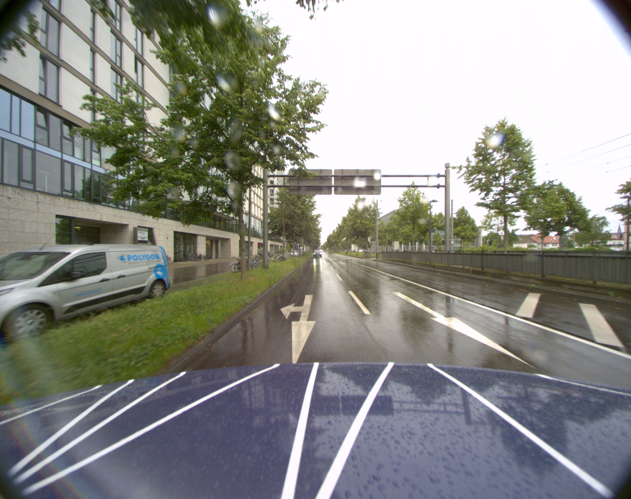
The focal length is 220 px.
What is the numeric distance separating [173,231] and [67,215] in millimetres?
10399

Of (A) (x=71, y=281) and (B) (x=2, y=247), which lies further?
(B) (x=2, y=247)

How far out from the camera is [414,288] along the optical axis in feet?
30.7

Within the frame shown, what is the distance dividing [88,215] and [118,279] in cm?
1523

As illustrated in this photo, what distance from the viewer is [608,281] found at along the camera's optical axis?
19.9 ft

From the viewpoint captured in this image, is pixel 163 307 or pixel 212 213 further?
pixel 212 213

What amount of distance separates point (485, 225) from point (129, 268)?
166ft

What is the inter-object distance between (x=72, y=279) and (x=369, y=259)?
3147 centimetres

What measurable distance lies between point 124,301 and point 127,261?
3.58 ft

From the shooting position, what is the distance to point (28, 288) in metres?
4.04

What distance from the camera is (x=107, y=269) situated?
552 centimetres

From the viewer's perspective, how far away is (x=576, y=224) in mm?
27580

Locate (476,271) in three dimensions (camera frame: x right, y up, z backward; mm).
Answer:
(8180, -1021, -11379)

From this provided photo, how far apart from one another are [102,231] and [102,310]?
19409mm

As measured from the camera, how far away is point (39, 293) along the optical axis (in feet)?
13.5

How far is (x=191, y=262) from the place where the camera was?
26.9 metres

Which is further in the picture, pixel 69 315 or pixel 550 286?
pixel 550 286

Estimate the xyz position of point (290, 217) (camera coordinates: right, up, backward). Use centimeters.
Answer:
(-376, 480, -3116)

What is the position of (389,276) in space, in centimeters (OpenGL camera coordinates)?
(430, -145, -1308)

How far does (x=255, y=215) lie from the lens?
5678 cm

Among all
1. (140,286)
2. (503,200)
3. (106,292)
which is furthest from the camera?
(503,200)

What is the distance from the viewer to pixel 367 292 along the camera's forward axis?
8.60 m

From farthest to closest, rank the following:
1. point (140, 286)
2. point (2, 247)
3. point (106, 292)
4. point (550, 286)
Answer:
point (2, 247)
point (550, 286)
point (140, 286)
point (106, 292)
